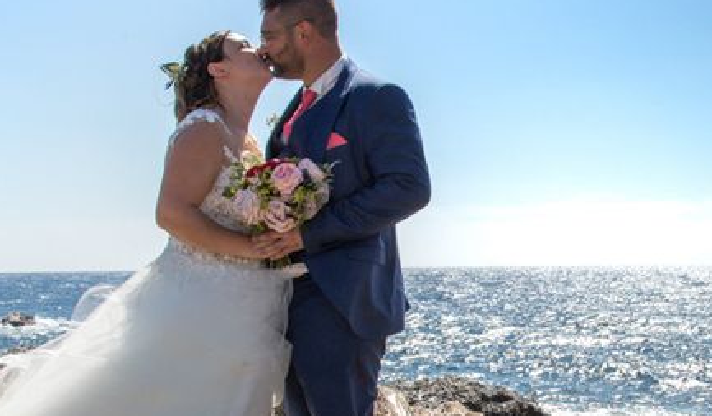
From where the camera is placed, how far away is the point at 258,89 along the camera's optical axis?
440cm

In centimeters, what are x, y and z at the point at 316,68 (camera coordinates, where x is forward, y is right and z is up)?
(425, -17, 63)

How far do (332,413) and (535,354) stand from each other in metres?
39.6

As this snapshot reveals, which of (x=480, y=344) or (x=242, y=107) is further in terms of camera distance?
(x=480, y=344)

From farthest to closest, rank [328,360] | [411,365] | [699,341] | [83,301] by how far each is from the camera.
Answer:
[699,341] > [411,365] > [83,301] > [328,360]

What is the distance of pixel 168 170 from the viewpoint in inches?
162

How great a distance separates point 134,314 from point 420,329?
55550 millimetres

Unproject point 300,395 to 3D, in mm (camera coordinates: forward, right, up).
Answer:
(4235, -250, -869)

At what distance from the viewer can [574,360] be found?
128 ft

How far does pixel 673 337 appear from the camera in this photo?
4930 centimetres

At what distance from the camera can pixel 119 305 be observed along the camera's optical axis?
13.9 feet

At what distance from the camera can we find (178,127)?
4.16 meters

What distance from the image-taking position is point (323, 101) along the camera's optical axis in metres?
4.17

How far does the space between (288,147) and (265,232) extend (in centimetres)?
50

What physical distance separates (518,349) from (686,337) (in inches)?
449

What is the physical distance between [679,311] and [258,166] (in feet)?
249

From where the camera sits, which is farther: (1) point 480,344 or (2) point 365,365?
(1) point 480,344

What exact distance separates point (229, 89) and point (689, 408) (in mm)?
24256

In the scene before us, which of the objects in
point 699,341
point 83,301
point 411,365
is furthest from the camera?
point 699,341

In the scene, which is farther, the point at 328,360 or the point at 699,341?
the point at 699,341

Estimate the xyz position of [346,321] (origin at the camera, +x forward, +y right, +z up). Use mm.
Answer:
(3931, -36, -491)

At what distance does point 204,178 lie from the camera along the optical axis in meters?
4.13

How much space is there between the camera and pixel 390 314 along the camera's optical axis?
3937 millimetres
